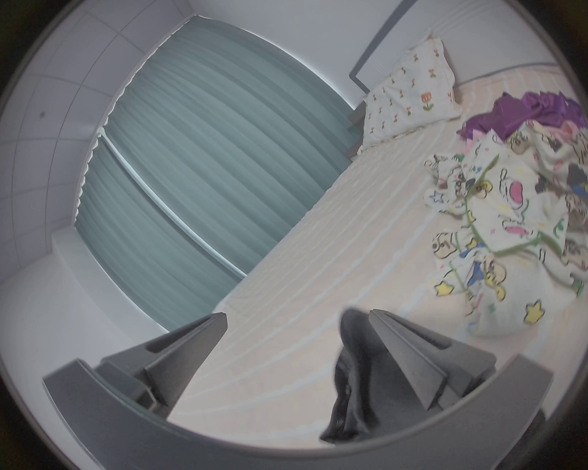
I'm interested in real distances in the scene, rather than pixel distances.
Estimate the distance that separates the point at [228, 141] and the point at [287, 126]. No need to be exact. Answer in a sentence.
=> The distance of the point at [228, 141] from the point at [287, 126] is about 0.50 metres.
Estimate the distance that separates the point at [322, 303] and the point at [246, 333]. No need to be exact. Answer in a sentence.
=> The distance of the point at [322, 303] from the point at [246, 333] is about 0.33 metres.
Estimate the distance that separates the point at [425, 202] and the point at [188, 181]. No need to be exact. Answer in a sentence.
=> The distance of the point at [425, 202] from the point at [188, 181] is about 1.56 metres.
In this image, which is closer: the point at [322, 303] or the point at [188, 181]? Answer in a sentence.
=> From the camera's viewpoint, the closer of the point at [322, 303] and the point at [188, 181] is the point at [322, 303].
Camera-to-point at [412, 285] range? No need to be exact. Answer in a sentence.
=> The distance between the lens and the point at [412, 285] is 0.18 metres.
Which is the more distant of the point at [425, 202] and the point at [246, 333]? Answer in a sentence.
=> Of the point at [425, 202] and the point at [246, 333], the more distant from the viewpoint is the point at [246, 333].
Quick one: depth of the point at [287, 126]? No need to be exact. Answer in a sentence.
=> The camera sees the point at [287, 126] at a depth of 1.15 metres.
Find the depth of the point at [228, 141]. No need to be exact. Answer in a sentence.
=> From the lens, the point at [228, 141] is about 1.14 metres away.
